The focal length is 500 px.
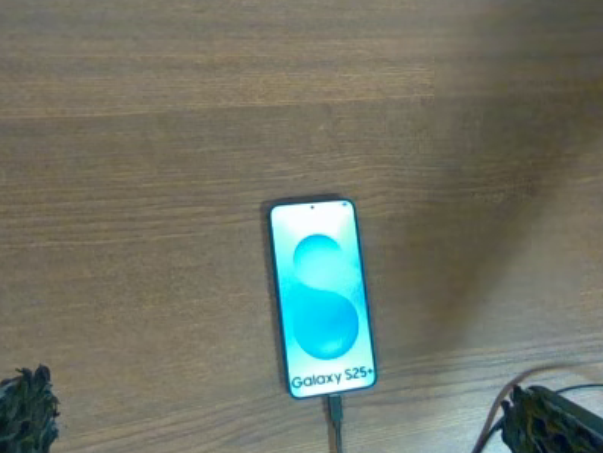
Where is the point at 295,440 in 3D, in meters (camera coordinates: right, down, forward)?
(-0.005, 0.172, 0.393)

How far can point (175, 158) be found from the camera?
15.92 inches

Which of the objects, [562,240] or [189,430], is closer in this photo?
[189,430]

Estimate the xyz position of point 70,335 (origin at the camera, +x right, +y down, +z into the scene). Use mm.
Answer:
(-174, 82, 365)

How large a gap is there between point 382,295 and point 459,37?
26.7 centimetres

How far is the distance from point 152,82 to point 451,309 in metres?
0.325

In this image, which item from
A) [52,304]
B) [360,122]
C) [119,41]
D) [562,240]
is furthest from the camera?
[562,240]

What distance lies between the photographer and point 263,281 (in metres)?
0.406

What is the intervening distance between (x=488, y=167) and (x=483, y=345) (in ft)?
0.546

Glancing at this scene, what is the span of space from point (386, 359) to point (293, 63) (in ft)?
0.893

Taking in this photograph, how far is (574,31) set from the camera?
0.526 meters

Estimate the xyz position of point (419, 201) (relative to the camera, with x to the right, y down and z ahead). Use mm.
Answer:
(107, -23, 452)

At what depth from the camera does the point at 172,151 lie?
404 millimetres

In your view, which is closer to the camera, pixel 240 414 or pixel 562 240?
pixel 240 414

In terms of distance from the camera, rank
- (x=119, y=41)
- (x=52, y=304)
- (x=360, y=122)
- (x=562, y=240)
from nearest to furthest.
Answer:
(x=52, y=304)
(x=119, y=41)
(x=360, y=122)
(x=562, y=240)

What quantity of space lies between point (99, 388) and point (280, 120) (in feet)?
0.854

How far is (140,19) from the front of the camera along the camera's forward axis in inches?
16.31

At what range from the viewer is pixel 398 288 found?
43.4 cm

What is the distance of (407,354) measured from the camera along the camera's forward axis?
427 millimetres

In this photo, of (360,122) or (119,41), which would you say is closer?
(119,41)

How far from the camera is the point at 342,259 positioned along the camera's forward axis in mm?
416

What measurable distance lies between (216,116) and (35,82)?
5.68 inches

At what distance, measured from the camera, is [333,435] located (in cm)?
40.1
